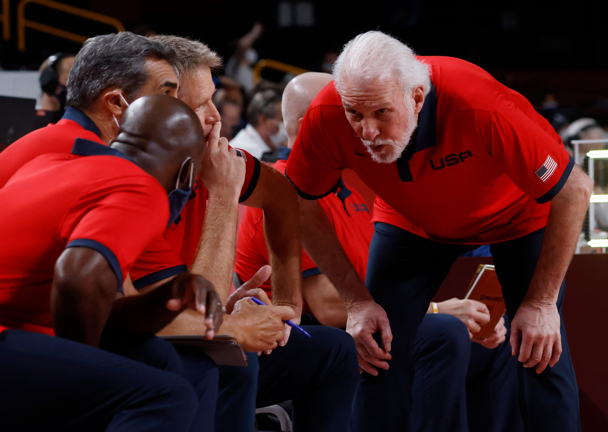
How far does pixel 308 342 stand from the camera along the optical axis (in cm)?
384

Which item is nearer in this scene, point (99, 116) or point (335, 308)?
point (99, 116)

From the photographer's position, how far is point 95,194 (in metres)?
2.28

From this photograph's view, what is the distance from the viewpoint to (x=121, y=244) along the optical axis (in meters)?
2.19

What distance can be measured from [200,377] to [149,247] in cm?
66

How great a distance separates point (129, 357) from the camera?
259cm

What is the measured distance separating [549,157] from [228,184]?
2.91 ft

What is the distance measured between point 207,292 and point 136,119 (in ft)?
1.39

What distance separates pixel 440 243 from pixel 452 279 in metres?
2.00

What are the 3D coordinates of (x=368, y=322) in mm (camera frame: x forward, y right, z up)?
(4312, 214, -352)

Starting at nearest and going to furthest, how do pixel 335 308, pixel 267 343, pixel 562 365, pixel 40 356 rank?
1. pixel 40 356
2. pixel 267 343
3. pixel 562 365
4. pixel 335 308

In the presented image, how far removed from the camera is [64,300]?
2133mm

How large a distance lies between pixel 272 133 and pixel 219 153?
7.65 meters

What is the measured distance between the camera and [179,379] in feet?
7.68

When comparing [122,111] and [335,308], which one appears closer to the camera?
[122,111]

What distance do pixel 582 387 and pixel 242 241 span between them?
206 cm

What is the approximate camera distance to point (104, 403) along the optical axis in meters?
2.20

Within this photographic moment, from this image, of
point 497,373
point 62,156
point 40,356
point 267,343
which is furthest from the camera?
point 497,373

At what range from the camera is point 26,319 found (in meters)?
2.50

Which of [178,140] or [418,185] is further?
[418,185]

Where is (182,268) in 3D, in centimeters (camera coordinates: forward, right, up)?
(369, -34, -15)

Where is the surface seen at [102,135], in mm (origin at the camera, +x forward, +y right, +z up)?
(3578, -551, 220)

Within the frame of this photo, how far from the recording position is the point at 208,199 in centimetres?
361
